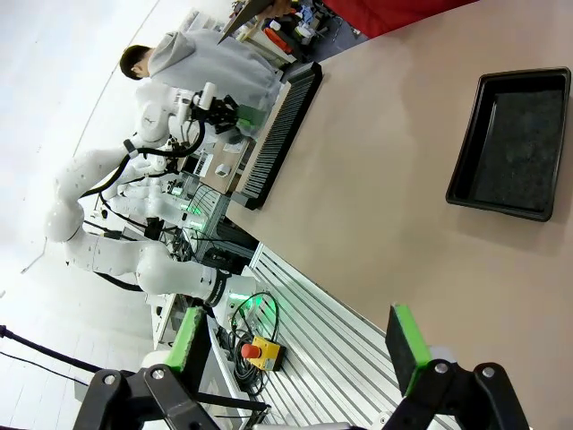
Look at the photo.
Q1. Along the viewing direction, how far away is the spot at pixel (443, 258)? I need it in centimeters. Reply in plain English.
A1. Close to 35.4 cm.

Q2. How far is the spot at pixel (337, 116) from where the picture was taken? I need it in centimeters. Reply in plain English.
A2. Somewhere near 72.3 cm.

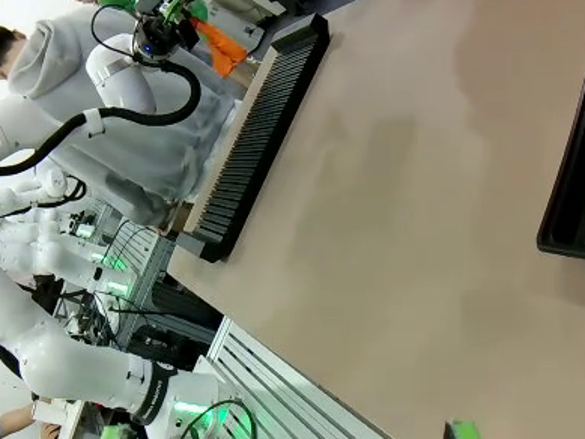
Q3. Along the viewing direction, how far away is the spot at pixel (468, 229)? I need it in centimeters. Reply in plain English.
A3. Close to 46.5 cm.

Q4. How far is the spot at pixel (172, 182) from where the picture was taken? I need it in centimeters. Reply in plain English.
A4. Somewhere near 163.8 cm.

